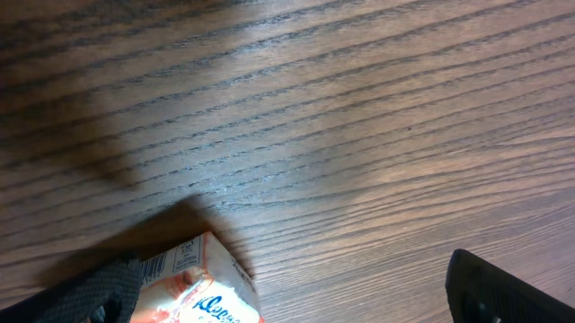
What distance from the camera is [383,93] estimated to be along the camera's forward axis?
11.6 cm

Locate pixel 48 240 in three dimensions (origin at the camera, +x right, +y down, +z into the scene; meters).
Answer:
(-0.091, 0.030, 0.110)

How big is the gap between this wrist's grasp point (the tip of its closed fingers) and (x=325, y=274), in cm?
8.7

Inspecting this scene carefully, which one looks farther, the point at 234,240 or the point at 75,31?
the point at 234,240

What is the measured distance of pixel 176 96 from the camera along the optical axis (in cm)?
9.5

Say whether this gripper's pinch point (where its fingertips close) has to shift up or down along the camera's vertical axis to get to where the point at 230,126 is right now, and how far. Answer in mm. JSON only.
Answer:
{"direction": "up", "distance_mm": 46}

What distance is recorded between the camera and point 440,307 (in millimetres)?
248

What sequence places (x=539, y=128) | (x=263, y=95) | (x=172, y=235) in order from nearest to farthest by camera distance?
(x=263, y=95)
(x=172, y=235)
(x=539, y=128)

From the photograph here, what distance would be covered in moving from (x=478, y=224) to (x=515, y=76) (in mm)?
103

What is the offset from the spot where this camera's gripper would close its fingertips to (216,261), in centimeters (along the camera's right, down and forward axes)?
(-2.8, 0.6, 2.2)

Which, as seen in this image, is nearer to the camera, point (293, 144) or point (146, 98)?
point (146, 98)

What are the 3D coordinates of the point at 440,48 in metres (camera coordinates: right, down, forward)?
(0.059, -0.044, 0.112)

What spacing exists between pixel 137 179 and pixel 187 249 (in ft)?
0.114

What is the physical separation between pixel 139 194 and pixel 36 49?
0.179 ft

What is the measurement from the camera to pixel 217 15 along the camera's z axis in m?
0.086

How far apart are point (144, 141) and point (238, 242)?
0.213 feet

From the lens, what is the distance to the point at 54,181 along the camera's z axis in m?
0.098

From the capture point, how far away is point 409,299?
222 millimetres

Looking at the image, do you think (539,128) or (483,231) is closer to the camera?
(539,128)

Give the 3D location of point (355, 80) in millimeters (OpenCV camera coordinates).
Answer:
(25, -31, 110)

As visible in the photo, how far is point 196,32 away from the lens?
0.086 metres

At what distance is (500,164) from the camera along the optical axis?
16.3 centimetres

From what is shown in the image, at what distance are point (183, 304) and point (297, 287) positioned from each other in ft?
0.261

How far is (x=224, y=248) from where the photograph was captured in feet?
0.431

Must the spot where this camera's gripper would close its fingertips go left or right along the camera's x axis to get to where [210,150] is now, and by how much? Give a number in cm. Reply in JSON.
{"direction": "left", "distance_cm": 2.8}

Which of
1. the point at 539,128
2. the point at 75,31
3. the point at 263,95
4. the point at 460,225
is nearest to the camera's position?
the point at 75,31

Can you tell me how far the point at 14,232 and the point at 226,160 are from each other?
0.080 metres
